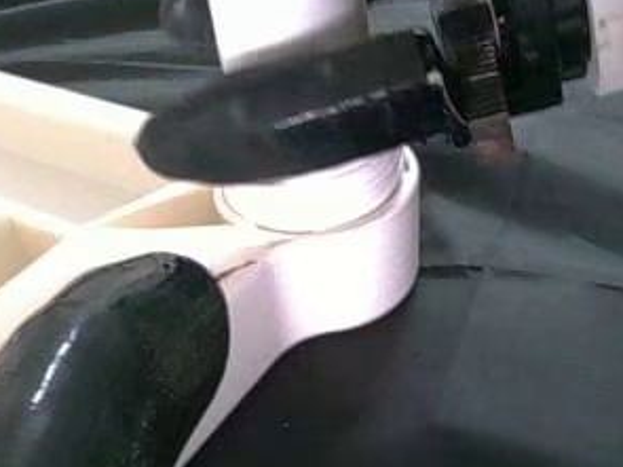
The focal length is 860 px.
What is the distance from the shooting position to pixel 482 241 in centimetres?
29.5

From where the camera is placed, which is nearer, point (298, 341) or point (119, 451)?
point (119, 451)

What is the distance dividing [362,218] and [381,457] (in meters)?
0.064

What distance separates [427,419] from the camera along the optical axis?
235 mm

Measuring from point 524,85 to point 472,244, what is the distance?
114mm

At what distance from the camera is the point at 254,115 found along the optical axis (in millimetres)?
189

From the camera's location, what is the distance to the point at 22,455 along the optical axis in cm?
6.3

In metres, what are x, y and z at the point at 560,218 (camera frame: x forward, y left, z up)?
(0.301, -0.089, 0.005)

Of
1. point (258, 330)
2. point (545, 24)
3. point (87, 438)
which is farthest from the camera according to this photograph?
point (258, 330)

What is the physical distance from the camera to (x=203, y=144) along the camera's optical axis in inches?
7.66

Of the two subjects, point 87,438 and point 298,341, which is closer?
point 87,438

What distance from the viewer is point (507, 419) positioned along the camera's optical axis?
0.230m

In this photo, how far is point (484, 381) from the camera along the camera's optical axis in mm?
242

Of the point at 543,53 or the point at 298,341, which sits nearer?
the point at 543,53

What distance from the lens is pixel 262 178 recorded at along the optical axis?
8.02 inches

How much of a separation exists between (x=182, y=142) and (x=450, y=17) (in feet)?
0.217

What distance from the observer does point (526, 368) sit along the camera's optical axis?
24.4cm

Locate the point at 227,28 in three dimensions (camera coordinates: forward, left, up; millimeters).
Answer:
(206, 20, 48)

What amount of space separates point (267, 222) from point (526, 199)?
120mm

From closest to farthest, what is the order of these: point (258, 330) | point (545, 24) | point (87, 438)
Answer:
point (87, 438) < point (545, 24) < point (258, 330)

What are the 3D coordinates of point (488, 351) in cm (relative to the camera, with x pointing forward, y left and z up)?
(25.2, -5.3, -3.5)

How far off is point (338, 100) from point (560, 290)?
0.121 m
